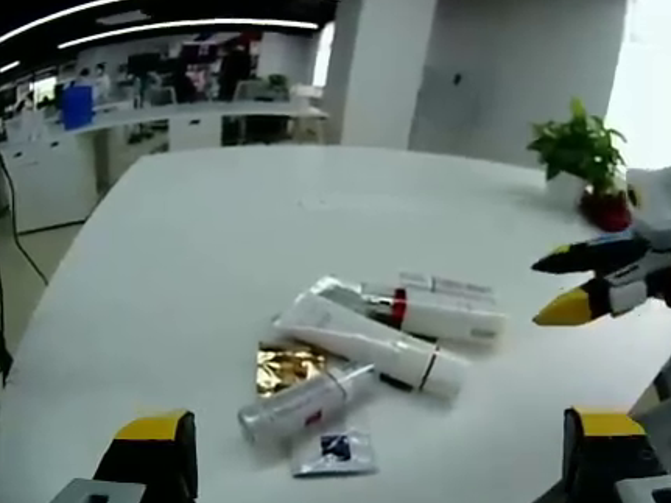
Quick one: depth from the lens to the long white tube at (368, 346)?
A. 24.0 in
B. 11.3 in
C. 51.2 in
B
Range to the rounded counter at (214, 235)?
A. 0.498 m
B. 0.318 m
A
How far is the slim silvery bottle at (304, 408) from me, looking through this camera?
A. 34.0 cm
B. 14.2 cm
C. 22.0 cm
C
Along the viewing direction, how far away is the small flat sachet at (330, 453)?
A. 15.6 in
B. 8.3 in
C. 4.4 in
B
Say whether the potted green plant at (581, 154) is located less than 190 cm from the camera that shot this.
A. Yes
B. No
A
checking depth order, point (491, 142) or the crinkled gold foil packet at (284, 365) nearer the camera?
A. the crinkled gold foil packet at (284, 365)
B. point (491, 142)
A
